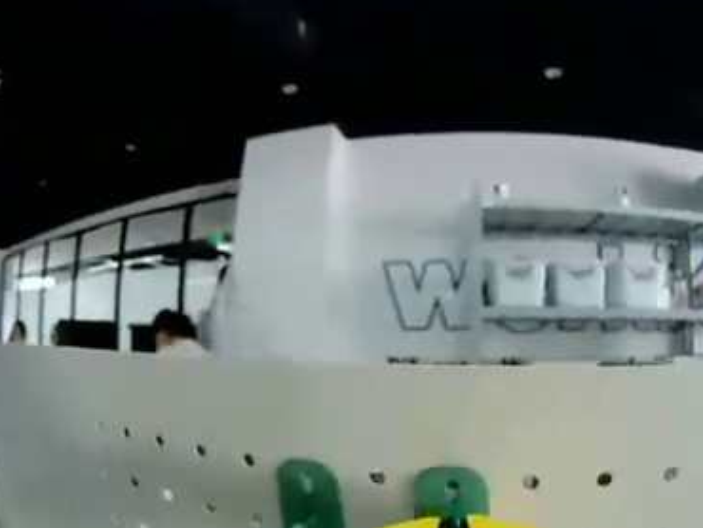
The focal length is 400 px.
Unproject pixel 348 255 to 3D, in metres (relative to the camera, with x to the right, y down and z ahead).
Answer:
(-0.021, -0.060, 2.822)

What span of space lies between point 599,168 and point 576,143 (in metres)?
0.241

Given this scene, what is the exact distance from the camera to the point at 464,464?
11.3 cm

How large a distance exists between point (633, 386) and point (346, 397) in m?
0.096

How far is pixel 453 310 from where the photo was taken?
252.9cm

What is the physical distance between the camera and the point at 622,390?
0.101 m

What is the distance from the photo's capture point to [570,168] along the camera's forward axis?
2.424 metres

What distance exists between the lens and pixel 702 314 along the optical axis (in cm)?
153.4

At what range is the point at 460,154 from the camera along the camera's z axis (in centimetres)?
269.2

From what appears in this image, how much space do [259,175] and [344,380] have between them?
2.918 m

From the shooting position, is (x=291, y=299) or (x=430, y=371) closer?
(x=430, y=371)

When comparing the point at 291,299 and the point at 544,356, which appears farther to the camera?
the point at 291,299

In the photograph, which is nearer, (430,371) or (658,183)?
(430,371)

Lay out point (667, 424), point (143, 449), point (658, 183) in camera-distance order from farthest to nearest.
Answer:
point (658, 183) → point (143, 449) → point (667, 424)

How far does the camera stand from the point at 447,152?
2.725 meters

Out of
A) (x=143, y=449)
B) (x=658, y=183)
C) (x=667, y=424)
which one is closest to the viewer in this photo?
(x=667, y=424)

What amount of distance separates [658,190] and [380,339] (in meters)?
2.229

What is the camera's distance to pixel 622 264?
1.696 m

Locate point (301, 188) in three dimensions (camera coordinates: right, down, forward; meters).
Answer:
(-0.359, -0.517, 2.747)

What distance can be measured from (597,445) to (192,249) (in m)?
4.098

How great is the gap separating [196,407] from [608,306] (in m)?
2.067

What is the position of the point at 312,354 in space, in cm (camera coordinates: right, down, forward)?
(-25.6, 55.8, 250.6)

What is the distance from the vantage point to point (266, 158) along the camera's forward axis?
2.892m
